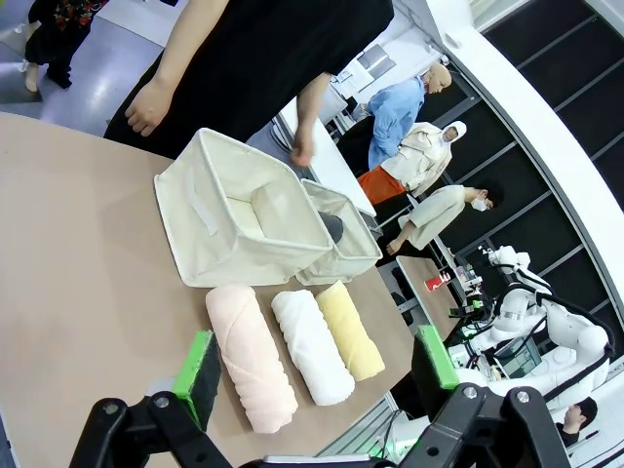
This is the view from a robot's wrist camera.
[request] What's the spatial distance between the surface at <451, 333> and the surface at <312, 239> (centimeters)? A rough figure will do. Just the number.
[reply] 189
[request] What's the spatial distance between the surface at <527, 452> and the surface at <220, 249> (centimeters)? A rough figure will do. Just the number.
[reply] 46
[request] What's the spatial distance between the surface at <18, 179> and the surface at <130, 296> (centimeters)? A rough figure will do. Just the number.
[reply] 22
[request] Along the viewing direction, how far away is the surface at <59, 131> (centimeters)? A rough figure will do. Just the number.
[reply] 43
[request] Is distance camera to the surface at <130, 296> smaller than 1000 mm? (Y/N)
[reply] Y
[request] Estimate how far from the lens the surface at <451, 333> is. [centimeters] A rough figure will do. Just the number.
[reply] 221
